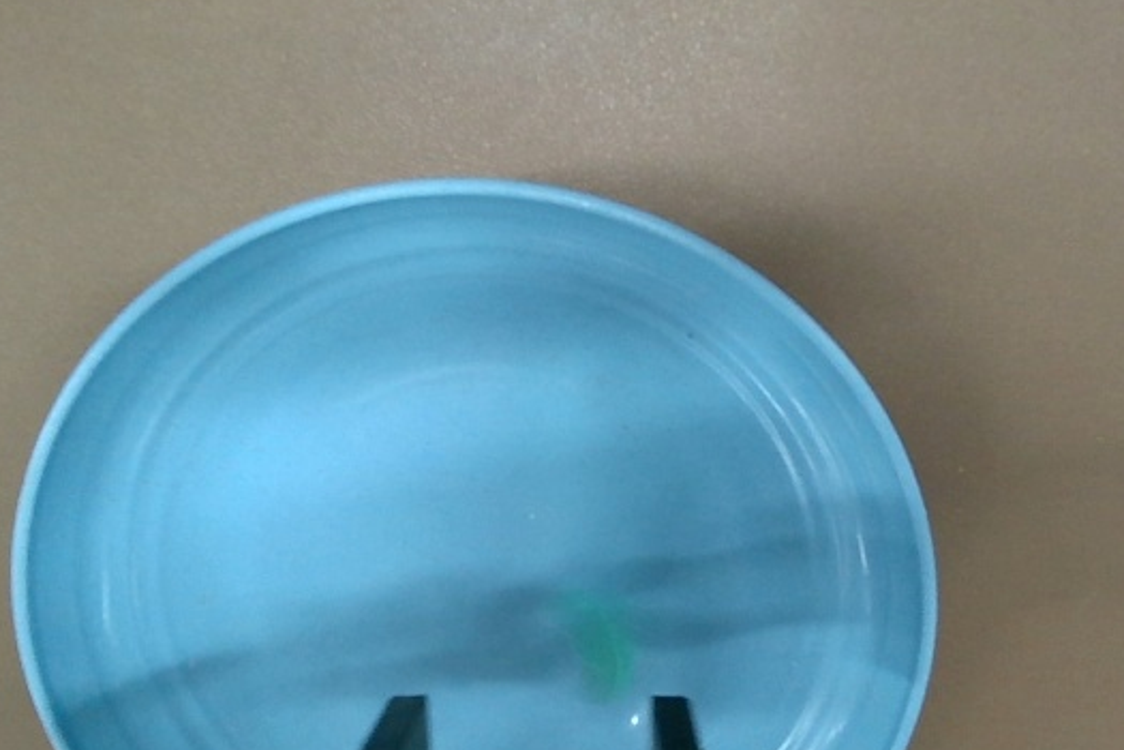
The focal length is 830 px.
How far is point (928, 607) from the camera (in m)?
0.17
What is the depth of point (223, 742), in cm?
20.3
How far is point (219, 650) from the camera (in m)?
0.20
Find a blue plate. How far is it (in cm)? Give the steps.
Location: (489, 448)
Edges: (13, 556), (930, 556)
Size in pixels = 930 - 13 = 917 px
Actual size ≈ 18.9 cm
Depth = focal length × actual size / size in pixels = 830 × 18.9 / 917 = 17.1 cm
